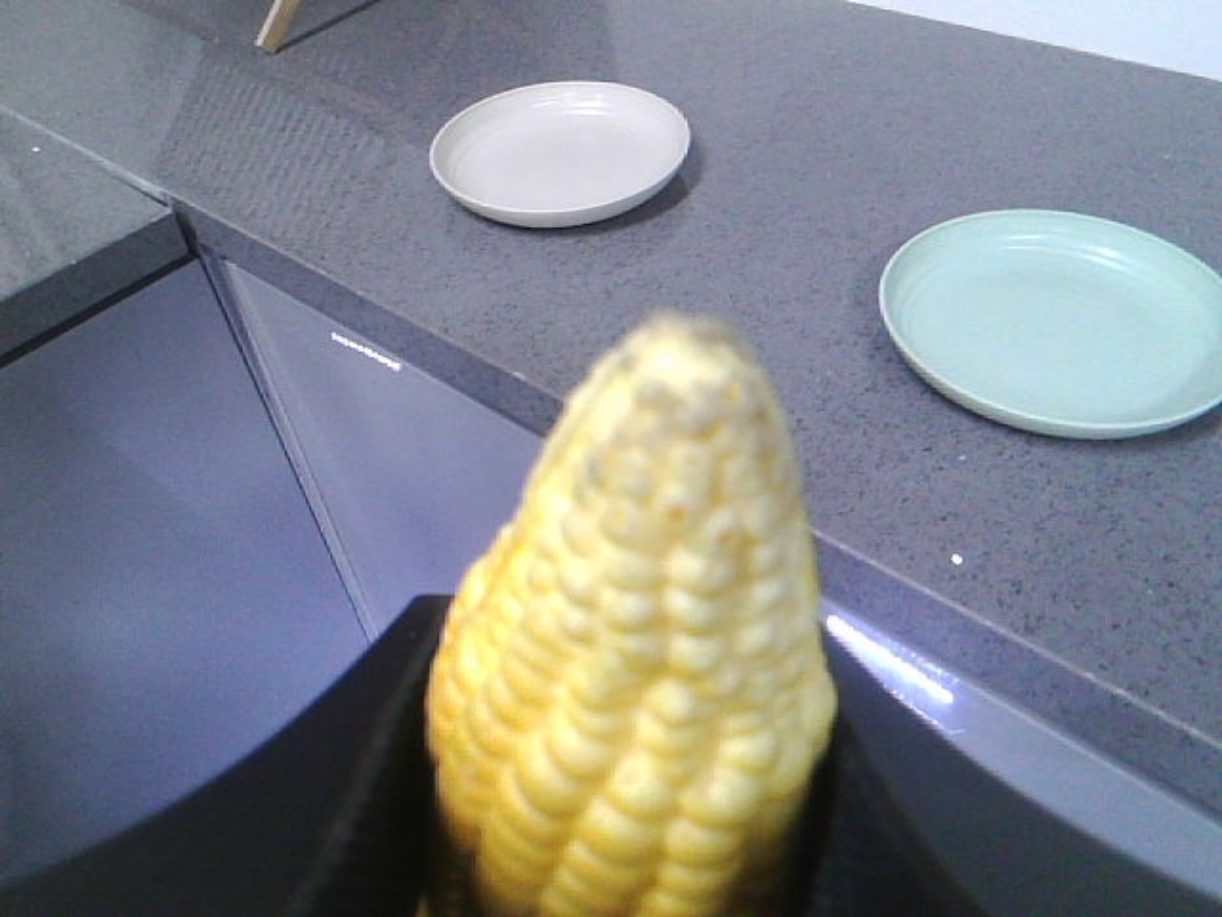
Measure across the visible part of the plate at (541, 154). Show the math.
Actual span: about 19.6 cm
Edge pixels: (430, 154), (686, 154)
Apparent span = 686 - 430 = 256 px
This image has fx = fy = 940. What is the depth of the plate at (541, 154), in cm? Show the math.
Depth = focal length * actual span / apparent span = 940 * 19.6 / 256 = 72.0 cm
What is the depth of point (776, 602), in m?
0.080
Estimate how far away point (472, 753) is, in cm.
8.4
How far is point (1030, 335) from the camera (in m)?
0.557
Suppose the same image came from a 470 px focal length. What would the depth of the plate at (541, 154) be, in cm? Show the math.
Depth = focal length * actual span / apparent span = 470 * 19.6 / 256 = 36.0 cm
